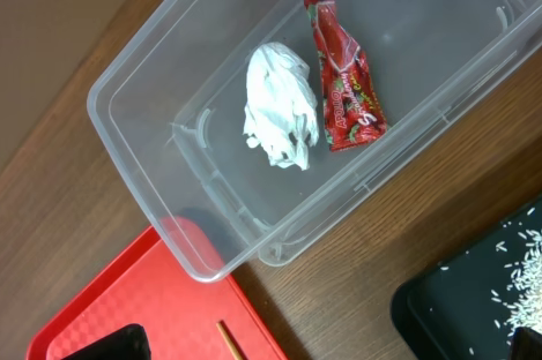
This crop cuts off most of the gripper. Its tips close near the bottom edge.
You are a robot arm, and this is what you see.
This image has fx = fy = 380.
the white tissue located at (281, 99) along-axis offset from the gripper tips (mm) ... 253
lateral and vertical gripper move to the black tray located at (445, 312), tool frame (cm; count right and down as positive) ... 9, 13
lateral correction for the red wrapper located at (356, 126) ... right
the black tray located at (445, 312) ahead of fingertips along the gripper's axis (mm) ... 171
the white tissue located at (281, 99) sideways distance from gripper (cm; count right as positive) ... -4
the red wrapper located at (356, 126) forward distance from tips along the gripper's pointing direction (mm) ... 230
